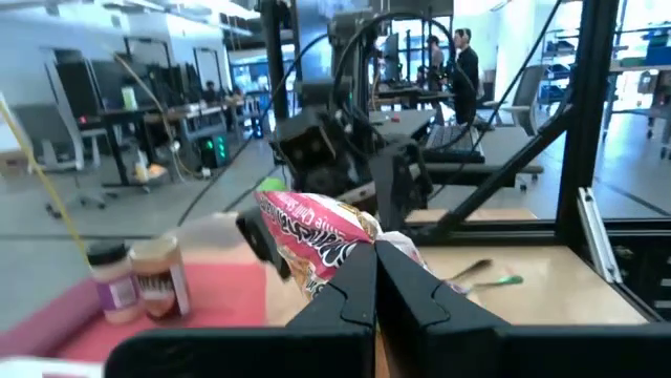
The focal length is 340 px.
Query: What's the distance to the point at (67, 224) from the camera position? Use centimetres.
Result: 316.6
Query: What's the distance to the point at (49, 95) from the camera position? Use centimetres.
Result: 443.3
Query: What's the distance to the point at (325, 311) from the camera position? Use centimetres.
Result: 6.3
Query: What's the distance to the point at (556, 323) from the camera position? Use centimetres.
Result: 42.2
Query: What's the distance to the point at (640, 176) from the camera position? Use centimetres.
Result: 308.3
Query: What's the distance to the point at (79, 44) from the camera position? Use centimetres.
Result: 457.3
